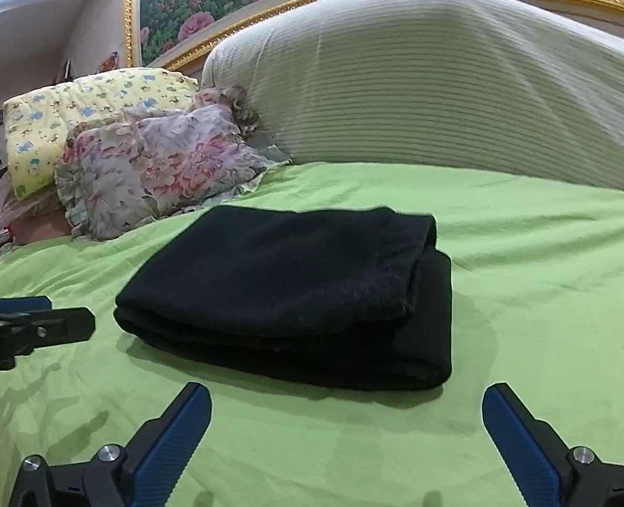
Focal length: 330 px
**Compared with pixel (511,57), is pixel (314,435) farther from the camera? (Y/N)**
N

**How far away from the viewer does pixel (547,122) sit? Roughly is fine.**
Approx. 348 millimeters

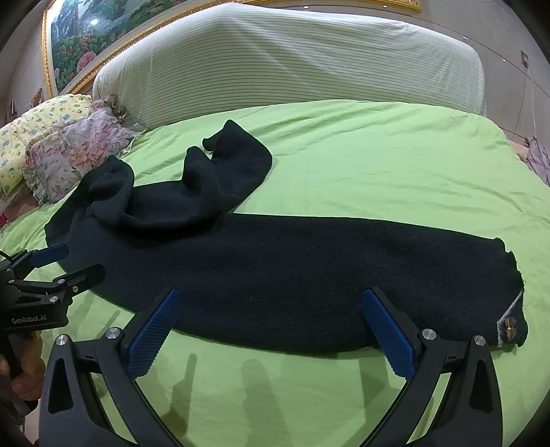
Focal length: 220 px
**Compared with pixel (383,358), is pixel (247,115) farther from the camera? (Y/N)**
Y

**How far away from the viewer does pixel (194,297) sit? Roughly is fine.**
Approx. 153 millimeters

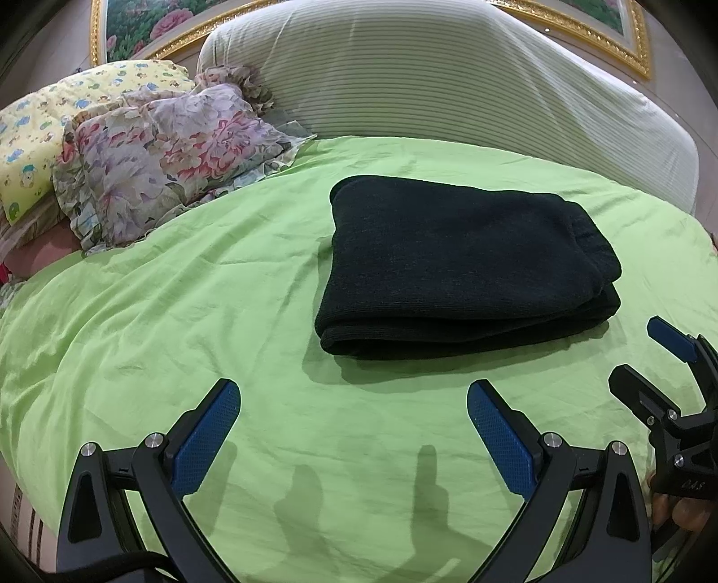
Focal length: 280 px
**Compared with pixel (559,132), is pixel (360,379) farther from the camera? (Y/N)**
N

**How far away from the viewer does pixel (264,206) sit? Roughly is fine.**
Approx. 334 millimeters

